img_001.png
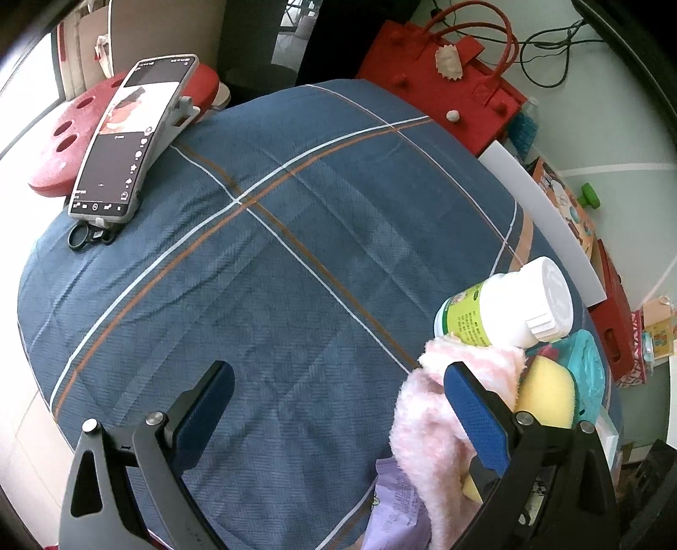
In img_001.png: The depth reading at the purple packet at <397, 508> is 4.9 inches.
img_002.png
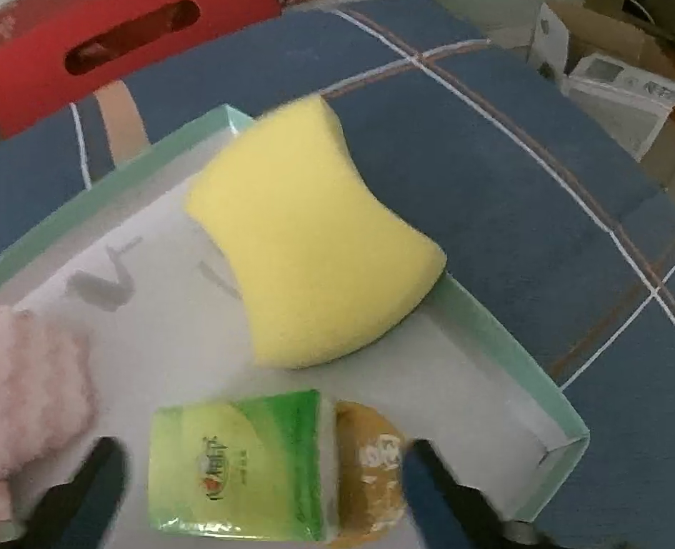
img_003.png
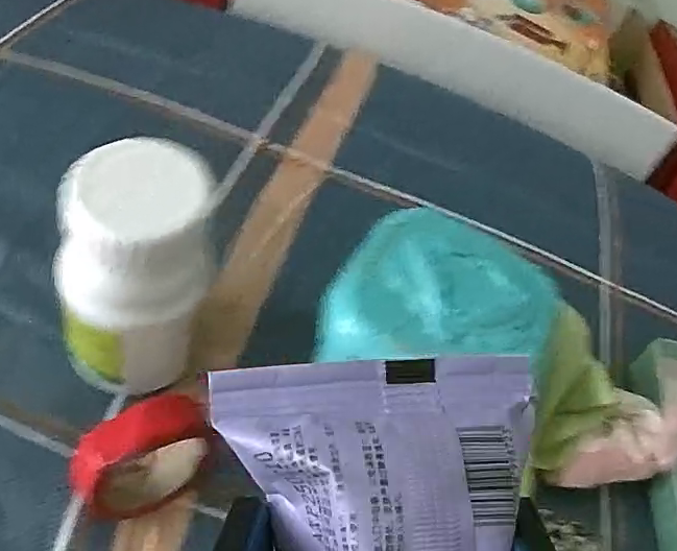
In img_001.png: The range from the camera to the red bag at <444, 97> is 14.0 inches.
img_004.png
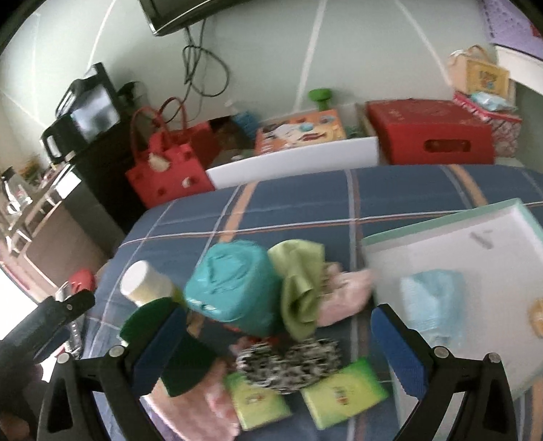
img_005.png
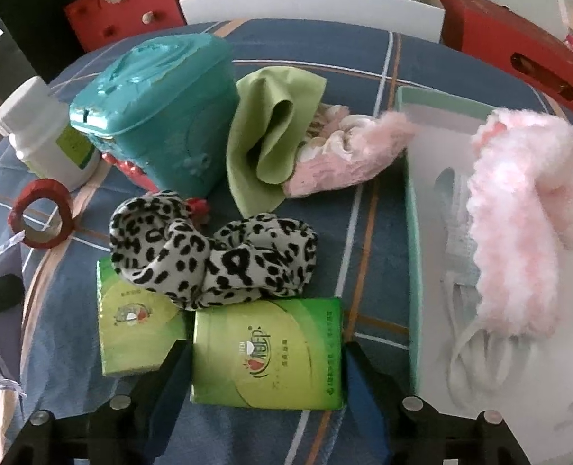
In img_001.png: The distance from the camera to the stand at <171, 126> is 7.4 inches.
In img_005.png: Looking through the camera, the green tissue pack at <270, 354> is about 4.2 inches away.
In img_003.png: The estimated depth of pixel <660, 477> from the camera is 11.8 inches.
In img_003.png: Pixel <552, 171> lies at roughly 18.4 inches from the camera.
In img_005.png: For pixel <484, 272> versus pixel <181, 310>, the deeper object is pixel <181, 310>.
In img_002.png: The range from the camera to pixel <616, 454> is 6.3 inches.
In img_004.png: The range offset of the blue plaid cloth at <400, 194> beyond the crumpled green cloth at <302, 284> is 5.2 inches.
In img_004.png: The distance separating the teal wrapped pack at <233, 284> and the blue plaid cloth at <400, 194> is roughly 11.8 inches.
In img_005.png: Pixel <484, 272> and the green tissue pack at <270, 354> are 3.8 inches apart.
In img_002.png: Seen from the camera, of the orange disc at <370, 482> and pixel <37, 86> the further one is pixel <37, 86>.
